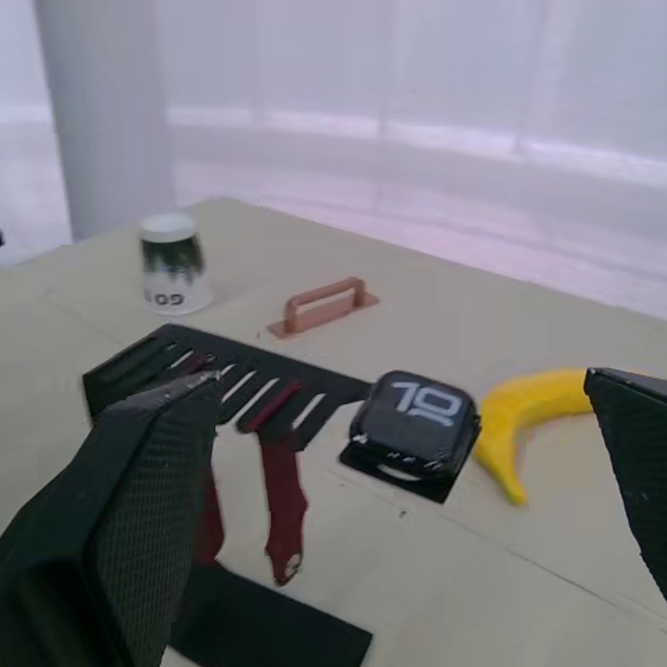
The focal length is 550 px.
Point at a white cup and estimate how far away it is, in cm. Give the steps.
Location: (174, 270)
Opposite edges: (162, 214), (182, 315)
Apparent size = sqrt((182 - 162)**2 + (315 - 214)**2) = 103 px
Physical size ~ 11.0 cm
Distance from the camera = focal length * physical size / apparent size = 550 * 11.0 / 103 = 58.7 cm
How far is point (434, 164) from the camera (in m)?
0.834
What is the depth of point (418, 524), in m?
0.351
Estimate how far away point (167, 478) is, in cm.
7.5
